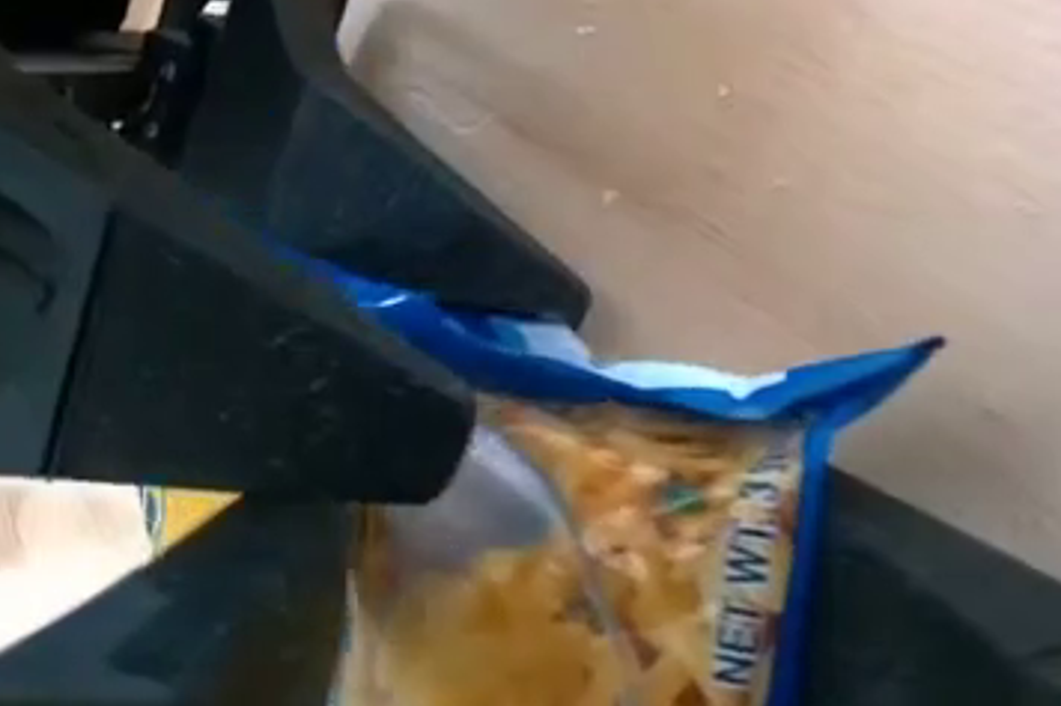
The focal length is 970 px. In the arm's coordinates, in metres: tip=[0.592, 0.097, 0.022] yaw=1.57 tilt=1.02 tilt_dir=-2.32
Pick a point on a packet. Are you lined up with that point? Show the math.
Packet: pixel (603, 588)
Spot straight below the gripper: (542, 482)
Error right in the image ~ 0.014 m
Error up in the image ~ -0.011 m
Image right, in the arm's axes = (cos(yaw), sin(yaw)) = (cos(1.57), sin(1.57)) = (0.001, 1.000)
Image up, in the arm's axes = (-sin(yaw), cos(yaw)) = (-1.000, 0.001)
Move = error right * image right + error up * image up = 0.014 * (0.001, 1.000) + (-0.011) * (-1.000, 0.001) = (0.011, 0.014) m
Goal = tip + move = (0.592, 0.097) + (0.011, 0.014) = (0.603, 0.111) m
Distance to move = sqrt(0.011**2 + 0.014**2) = 0.018 m
Lined up (within 0.02 m)? 0.018 < 0.02, so yes
